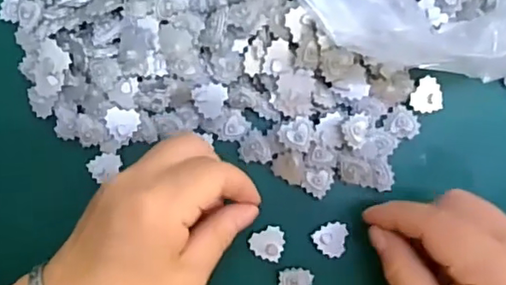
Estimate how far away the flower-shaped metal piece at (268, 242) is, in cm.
32.6
